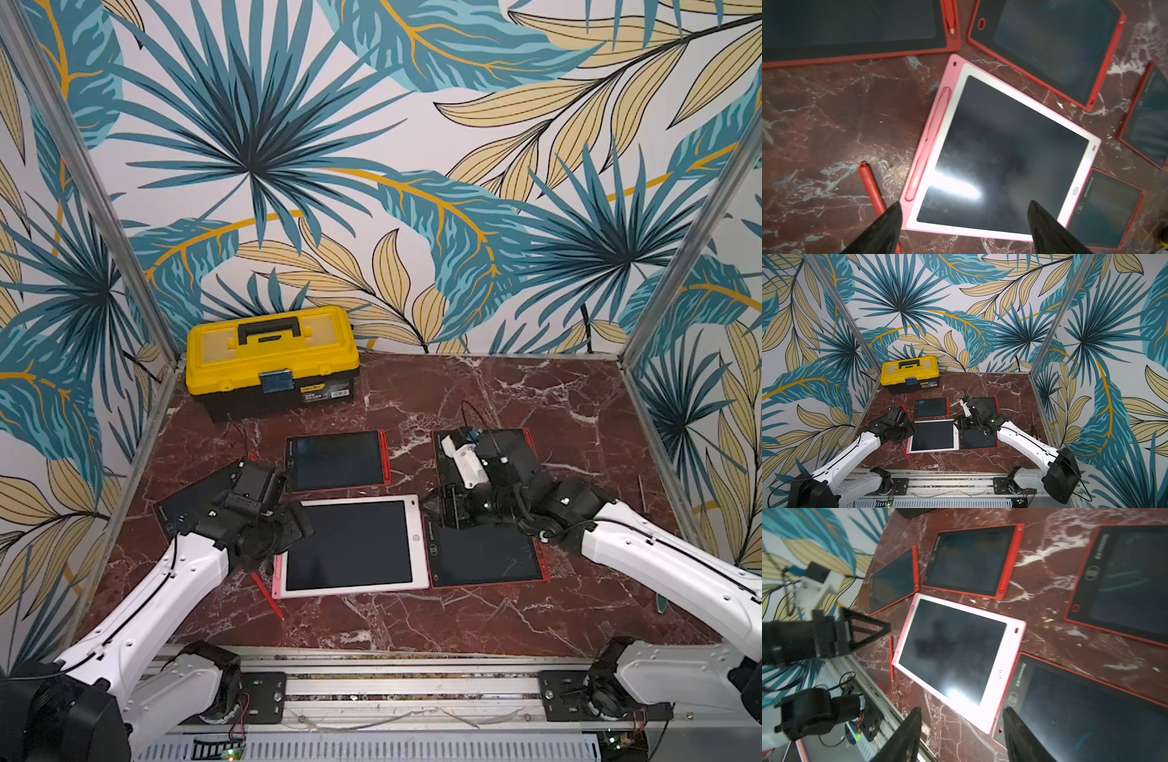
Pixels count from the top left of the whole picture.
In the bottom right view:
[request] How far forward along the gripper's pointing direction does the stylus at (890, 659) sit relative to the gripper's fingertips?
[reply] That'd be 25.1 cm.
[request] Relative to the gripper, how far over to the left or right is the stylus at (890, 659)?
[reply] 19.3 cm left, more or less.
